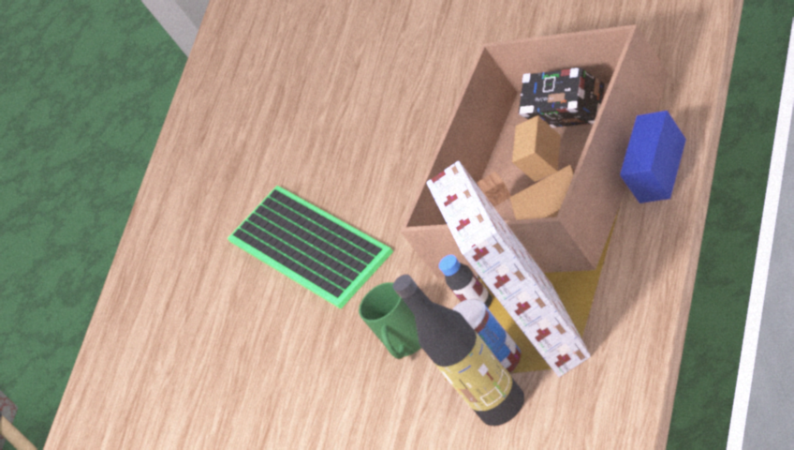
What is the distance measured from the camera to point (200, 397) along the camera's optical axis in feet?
12.893

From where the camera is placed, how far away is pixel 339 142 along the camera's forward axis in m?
4.192

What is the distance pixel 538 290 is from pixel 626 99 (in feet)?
1.501

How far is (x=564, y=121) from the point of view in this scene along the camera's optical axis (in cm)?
386.8

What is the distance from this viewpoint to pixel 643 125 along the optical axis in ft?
12.088

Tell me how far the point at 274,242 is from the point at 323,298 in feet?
0.630

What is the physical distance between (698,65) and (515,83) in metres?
0.334

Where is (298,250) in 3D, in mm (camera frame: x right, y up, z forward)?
(-168, -44, 4028)

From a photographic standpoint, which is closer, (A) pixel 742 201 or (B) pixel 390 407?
(B) pixel 390 407

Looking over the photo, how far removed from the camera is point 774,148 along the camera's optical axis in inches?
133.05

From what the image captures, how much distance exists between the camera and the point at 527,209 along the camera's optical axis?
3740 millimetres

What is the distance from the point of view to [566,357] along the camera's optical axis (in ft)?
11.499

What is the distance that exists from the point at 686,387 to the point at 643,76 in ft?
2.710

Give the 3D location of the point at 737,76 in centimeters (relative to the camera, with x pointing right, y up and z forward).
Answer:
(70.0, 30.5, 488.4)

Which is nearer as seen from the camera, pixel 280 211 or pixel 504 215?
pixel 504 215

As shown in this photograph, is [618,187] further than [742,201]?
No

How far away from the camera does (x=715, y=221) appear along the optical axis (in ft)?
15.217
